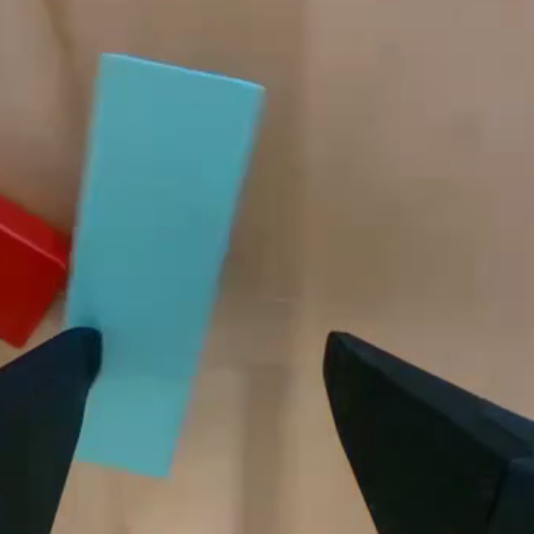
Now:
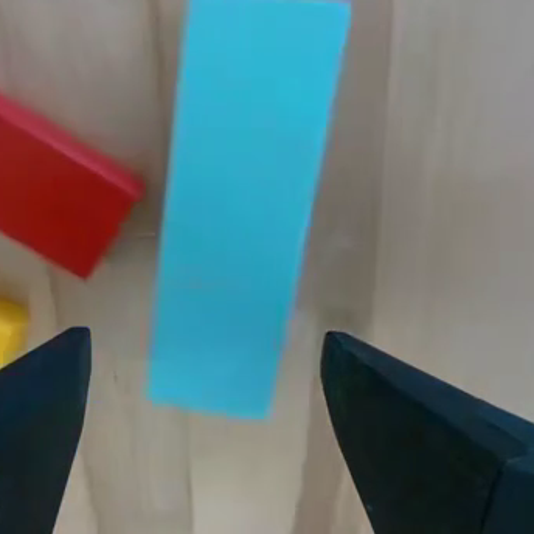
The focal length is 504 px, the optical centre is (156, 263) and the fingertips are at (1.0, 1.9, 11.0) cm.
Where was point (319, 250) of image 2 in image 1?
[237, 310]
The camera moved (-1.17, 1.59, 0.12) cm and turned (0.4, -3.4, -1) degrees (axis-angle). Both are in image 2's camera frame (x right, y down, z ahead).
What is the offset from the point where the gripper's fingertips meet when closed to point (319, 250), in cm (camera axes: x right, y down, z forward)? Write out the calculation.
In image 1: (237, 310)
Lens distortion: small
With the camera's turn undone = (237, 310) rotated by (-0.4, 3.4, 1) degrees = (267, 316)
Shift in y = 316 − 250 = 66 px
Pixels from centre = 316 − 263 = 53 px
Depth = (focal length × move down − pixels from centre × move ahead) / shift = (504 × 1.59 − 53 × 0.12) / 66 = (801.36 − 6.36) / 66 = 795 / 66 = 12.0 cm
Right of the camera = (x − centre x) × depth / focal length = (319 − 156) × 12.0 / 504 = 3.9 cm
Down from the camera = (y − centre y) × depth / focal length = (250 − 263) × 12.0 / 504 = -0.3 cm
From the fingertips = (right, down, depth) − fingertips = (3.9, -0.3, 12.0) − (1.0, 1.9, 11.0) = (2.9, -2.2, 1.0) cm
Between the fingers? no
